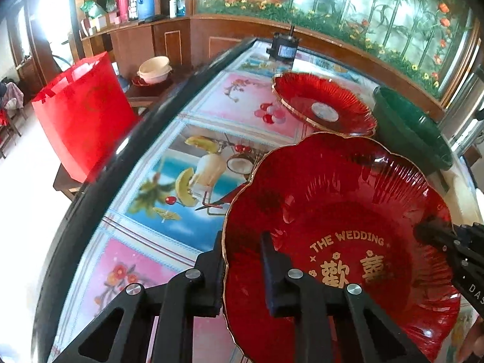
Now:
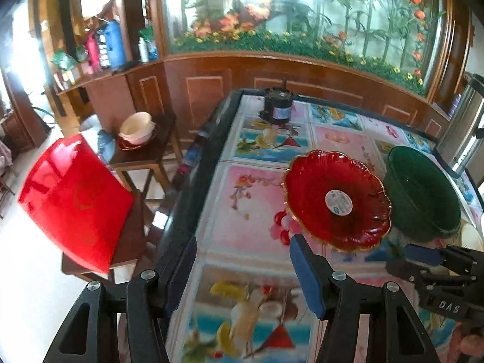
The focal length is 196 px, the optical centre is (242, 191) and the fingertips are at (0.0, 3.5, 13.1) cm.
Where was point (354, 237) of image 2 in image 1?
[336, 132]
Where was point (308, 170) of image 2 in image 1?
[299, 82]
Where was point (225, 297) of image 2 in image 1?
[197, 147]
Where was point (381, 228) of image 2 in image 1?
[364, 134]
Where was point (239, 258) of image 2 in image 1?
[221, 122]
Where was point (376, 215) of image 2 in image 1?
[360, 126]
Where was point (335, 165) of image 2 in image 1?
[324, 86]
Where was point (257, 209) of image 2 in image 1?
[247, 98]
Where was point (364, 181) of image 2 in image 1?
[351, 103]
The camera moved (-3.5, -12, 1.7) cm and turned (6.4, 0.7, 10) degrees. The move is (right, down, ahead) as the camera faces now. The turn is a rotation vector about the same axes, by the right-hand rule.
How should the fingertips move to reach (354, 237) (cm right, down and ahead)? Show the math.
Same point in image 1: (336, 132)
Lens distortion: too large to triangulate
Depth by eye ~ 20.4 cm
Right of the camera ~ 13.6 cm
Down from the camera ~ 5.6 cm
Offset = (right, down, depth) - fingertips = (13.6, 5.6, 20.4) - (0.0, 3.5, 13.1) = (13.6, 2.1, 7.3) cm
If I closed now, would that point be between the fingertips? no
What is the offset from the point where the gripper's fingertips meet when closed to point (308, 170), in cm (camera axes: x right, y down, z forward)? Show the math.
Same point in image 1: (299, 82)
Lens distortion: too large to triangulate
Depth by eye ~ 26.0 cm
Right of the camera ~ 9.2 cm
Down from the camera ~ -2.9 cm
Offset = (right, down, depth) - fingertips = (9.2, -2.9, 26.0) - (0.0, 3.5, 13.1) = (9.2, -6.4, 12.9) cm
If I closed now, would that point be between the fingertips? no
